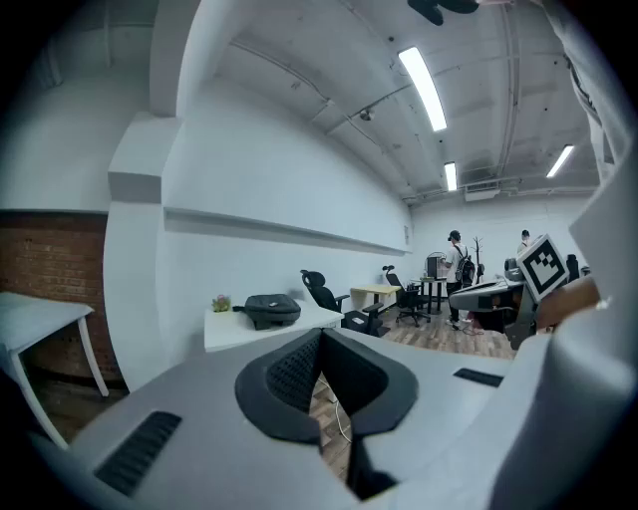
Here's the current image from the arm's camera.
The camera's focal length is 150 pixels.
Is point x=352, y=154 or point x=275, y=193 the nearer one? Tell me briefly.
Closer: point x=275, y=193

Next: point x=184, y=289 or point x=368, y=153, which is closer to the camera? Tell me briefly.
I'd say point x=184, y=289.

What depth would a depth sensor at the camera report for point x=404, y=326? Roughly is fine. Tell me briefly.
Point x=404, y=326 sits about 8 ft away.

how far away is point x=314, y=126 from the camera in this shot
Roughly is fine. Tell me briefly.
I'd estimate 6 ft.

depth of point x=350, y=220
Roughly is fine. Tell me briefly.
Close to 7 ft.

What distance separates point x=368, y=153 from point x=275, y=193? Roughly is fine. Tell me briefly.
My estimate is 7 ft.

